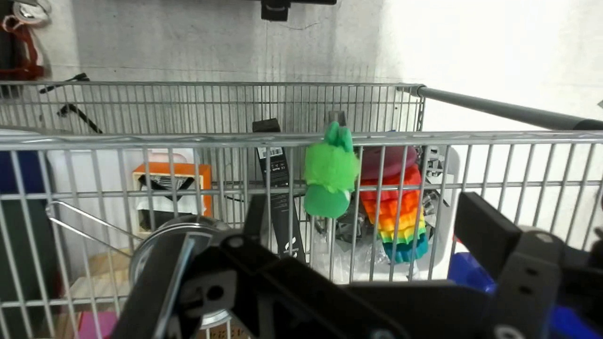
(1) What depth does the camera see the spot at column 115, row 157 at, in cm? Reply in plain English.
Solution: Estimated at 72.0 cm.
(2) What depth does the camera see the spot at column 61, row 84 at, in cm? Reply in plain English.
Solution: Estimated at 90.6 cm.
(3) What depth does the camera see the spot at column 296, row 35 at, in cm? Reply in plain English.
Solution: Estimated at 94.9 cm.
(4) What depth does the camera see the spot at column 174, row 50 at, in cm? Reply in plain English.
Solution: Estimated at 92.5 cm.
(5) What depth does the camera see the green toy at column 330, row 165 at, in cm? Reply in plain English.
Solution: Estimated at 29.7 cm.
